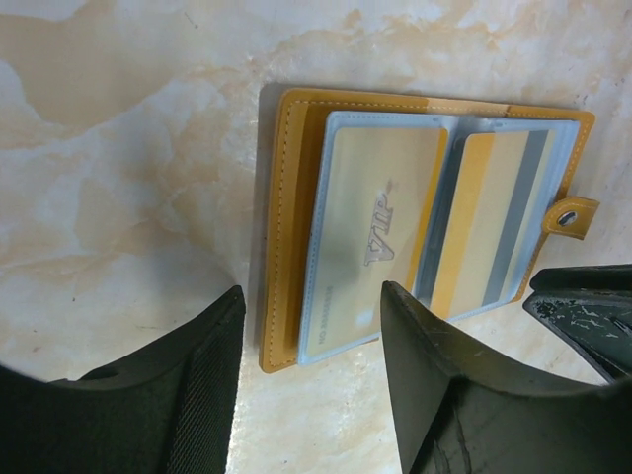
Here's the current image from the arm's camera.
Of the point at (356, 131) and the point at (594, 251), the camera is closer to the point at (356, 131).
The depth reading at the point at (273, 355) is 16.6 cm.
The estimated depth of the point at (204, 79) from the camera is 11.8 cm.
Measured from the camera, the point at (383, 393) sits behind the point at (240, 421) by 4.1 cm.
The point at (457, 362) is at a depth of 8.0 cm.
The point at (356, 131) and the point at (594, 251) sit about 20.9 cm from each other.
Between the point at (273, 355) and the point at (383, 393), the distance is 8.2 cm.
